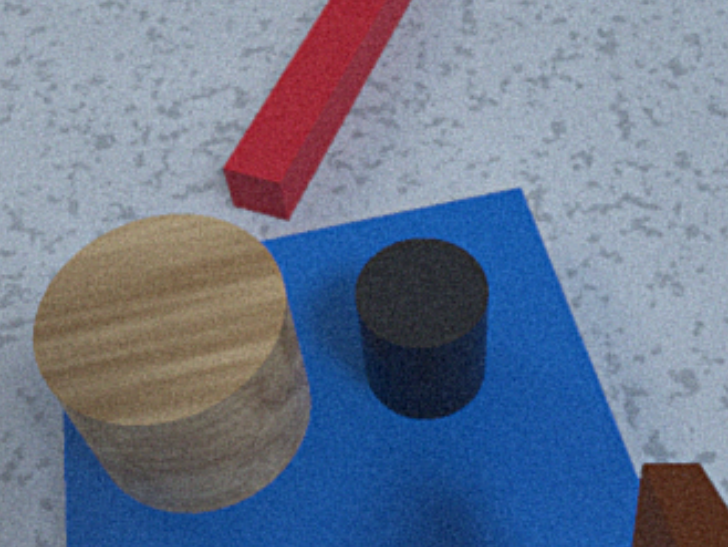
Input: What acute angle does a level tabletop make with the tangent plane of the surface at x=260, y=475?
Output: Roughly 89 degrees
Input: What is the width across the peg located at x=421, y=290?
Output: Roughly 2.2 cm
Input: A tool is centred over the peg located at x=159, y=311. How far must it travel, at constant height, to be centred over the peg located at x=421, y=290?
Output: Roughly 4.0 cm
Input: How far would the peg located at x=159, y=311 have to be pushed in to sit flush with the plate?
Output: Roughly 3.1 cm
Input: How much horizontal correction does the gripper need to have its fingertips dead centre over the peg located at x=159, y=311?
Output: Roughly 4.9 cm
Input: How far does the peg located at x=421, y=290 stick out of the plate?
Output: Roughly 2.4 cm
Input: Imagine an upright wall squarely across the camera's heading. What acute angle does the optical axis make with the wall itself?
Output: Roughly 36 degrees
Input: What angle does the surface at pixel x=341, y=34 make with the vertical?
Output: Roughly 90 degrees
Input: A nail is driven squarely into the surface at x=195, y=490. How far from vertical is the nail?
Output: Roughly 90 degrees
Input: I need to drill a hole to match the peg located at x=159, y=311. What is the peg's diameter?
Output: Roughly 3.8 cm
